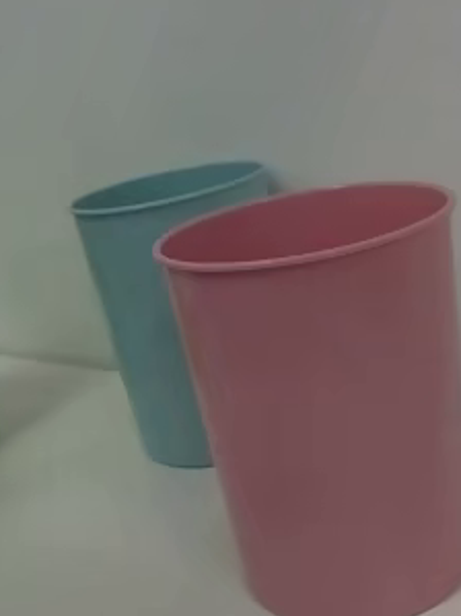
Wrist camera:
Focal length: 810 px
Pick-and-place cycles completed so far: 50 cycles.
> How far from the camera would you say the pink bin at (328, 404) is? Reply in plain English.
The distance between the lens and the pink bin at (328, 404) is 383 mm.
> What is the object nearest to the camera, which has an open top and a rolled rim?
It is a pink bin, resembling a plastic wastebasket.
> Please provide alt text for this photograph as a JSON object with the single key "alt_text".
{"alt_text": "A pink bin in front of a blue-green bin on a pale surface beside a plain wall."}
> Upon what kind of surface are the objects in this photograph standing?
They are standing on a plain, pale surface next to a light-coloured wall.
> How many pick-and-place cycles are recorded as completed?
50 cycles.
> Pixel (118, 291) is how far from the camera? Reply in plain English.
The depth of pixel (118, 291) is 600 mm.
